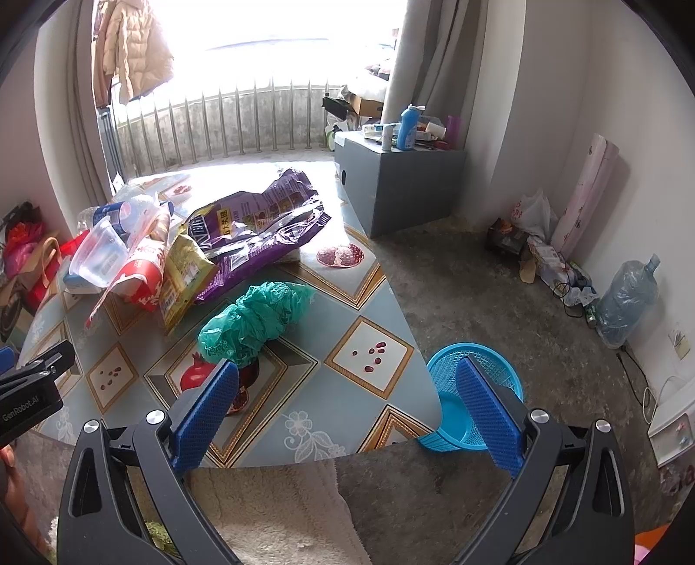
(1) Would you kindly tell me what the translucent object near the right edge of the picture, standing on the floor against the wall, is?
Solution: It is a large plastic water bottle.
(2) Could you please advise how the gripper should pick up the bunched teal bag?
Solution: Pinch it gently from above.
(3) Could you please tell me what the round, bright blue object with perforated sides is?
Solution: It is a plastic basket.
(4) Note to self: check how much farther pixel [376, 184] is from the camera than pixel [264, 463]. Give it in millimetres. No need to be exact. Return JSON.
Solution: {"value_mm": 830}
